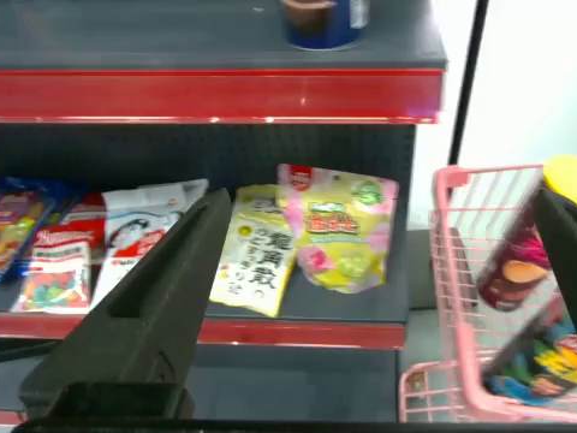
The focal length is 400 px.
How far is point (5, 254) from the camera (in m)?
0.69
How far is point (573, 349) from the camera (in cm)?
30.6
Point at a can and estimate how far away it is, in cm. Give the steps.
Position in the image: (325, 22)
Opposite edges: (286, 25), (366, 25)
Size in the image = 366 - 286 = 80 px
Actual size: about 6.2 cm
Depth = focal length * actual size / size in the image = 400 * 6.2 / 80 = 31.0 cm
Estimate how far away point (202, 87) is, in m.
0.30
